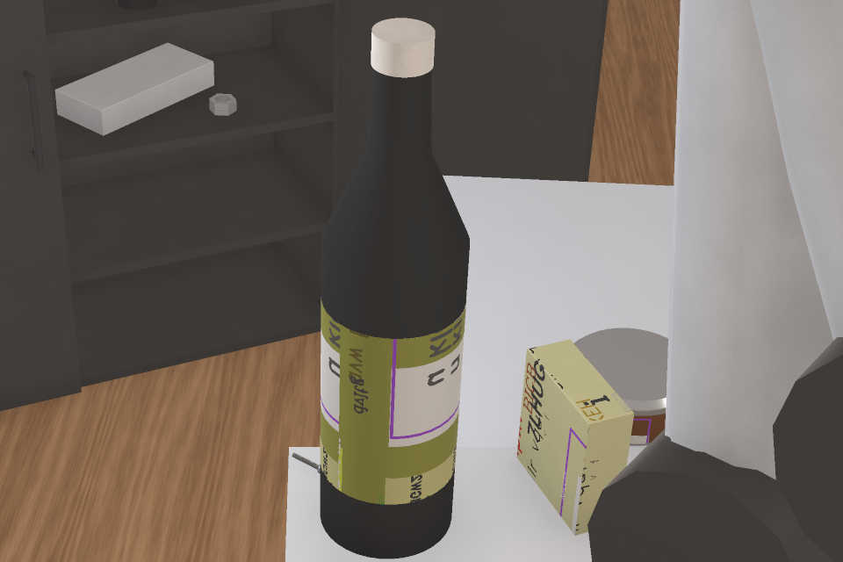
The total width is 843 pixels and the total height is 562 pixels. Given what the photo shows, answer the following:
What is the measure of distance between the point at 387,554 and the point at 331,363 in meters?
0.123

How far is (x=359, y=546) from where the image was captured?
0.865 m

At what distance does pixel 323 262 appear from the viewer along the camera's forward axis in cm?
79.2

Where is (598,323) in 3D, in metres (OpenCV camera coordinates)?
(0.122, 0.029, 1.072)

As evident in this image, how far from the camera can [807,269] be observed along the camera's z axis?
56.3 centimetres

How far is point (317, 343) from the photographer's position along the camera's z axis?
229.7cm

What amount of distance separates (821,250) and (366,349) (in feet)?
1.020

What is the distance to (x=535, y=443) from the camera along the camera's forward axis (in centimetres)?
91.5

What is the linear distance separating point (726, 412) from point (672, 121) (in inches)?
94.47

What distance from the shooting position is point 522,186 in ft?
4.028

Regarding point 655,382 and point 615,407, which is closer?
point 615,407

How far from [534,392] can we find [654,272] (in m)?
0.260

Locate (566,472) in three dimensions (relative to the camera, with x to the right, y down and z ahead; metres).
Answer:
(0.082, 0.109, 0.882)

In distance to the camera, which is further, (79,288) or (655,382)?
(79,288)

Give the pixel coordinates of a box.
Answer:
(571, 430)

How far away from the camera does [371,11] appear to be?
6.628ft

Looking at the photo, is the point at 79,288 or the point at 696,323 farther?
the point at 79,288

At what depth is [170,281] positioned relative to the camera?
239.6 centimetres
